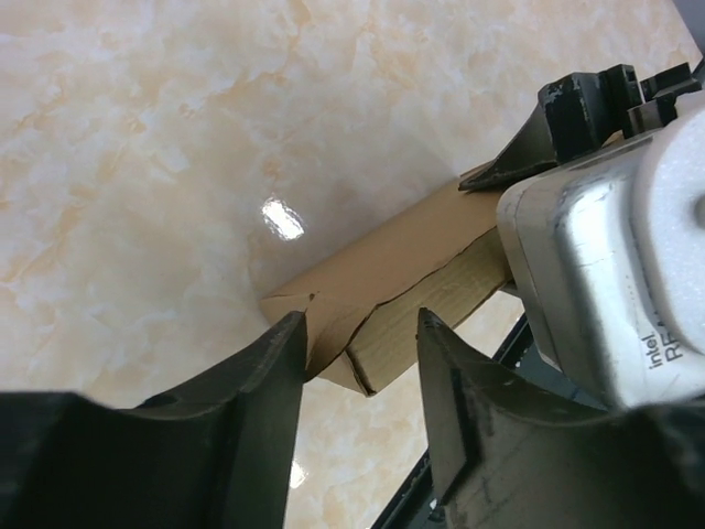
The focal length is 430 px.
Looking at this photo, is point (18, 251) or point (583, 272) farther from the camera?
point (18, 251)

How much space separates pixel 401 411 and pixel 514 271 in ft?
0.743

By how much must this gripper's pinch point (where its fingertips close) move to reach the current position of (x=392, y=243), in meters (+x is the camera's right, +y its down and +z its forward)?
(0.017, -0.031, 0.072)

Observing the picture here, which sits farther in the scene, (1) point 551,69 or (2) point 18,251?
(1) point 551,69

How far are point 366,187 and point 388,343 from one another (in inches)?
5.54

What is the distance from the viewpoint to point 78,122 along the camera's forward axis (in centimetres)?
22.4

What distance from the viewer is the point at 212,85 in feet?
0.841

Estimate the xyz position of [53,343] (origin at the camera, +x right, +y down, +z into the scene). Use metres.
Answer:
(-0.150, 0.039, 0.210)

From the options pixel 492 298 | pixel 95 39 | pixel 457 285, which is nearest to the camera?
pixel 457 285

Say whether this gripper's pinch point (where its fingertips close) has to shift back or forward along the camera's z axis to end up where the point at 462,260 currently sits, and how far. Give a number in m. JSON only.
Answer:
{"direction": "forward", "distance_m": 0.055}

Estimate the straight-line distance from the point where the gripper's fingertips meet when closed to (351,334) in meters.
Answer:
0.008

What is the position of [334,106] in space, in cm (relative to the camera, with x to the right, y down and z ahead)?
(-1.6, -10.7, 29.0)

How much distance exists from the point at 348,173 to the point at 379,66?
8.7cm

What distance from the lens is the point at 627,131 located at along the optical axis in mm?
145

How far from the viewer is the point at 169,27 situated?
0.249 m

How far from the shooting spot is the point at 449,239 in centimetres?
17.4

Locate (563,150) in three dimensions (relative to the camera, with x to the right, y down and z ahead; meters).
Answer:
(0.056, -0.031, 0.116)

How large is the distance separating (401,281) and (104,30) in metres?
0.220

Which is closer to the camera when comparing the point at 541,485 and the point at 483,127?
the point at 541,485

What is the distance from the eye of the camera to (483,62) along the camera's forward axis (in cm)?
35.4

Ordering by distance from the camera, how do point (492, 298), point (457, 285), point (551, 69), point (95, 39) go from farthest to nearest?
point (551, 69), point (492, 298), point (95, 39), point (457, 285)

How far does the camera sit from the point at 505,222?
8.0cm

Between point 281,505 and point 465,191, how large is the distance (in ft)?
0.579

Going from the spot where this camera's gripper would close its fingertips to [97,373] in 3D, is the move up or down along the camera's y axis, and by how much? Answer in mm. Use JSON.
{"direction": "down", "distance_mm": 36}

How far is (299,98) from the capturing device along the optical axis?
0.280 m

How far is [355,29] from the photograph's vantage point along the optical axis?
0.995 feet

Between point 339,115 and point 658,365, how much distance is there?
261 mm
